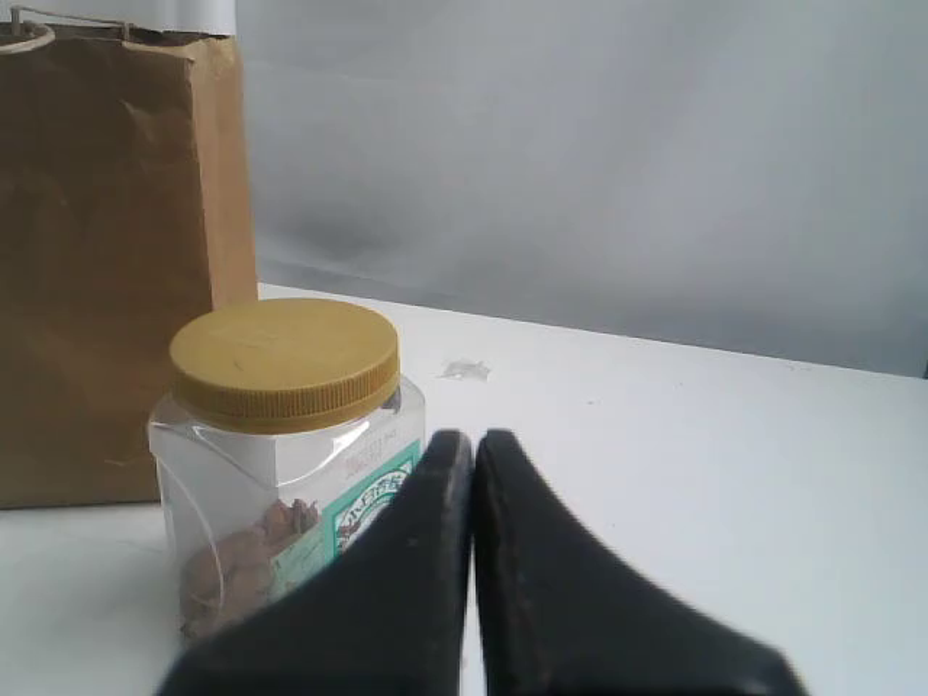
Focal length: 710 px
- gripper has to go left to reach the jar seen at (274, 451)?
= yes
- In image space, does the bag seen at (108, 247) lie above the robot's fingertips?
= yes
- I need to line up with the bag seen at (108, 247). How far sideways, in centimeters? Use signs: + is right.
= -18.6
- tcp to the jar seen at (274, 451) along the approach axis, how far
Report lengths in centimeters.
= 13.9
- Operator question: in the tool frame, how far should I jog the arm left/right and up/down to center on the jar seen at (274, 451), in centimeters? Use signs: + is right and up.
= [-7.2, -6.9]
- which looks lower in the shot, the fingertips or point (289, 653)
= point (289, 653)
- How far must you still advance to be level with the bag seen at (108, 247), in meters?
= 0.272
